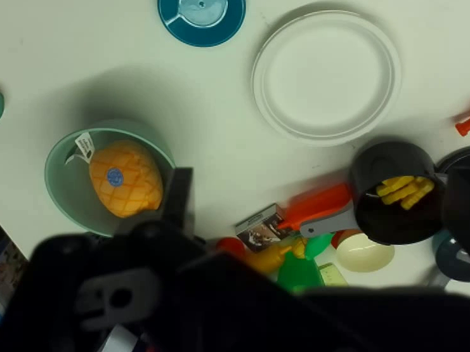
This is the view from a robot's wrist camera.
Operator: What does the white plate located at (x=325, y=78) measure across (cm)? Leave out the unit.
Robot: 17.1
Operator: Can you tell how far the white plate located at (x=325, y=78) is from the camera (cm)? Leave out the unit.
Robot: 56.4
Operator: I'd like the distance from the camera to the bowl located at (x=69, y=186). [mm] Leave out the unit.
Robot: 590
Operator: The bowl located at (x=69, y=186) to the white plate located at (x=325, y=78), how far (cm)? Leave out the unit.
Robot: 34.7
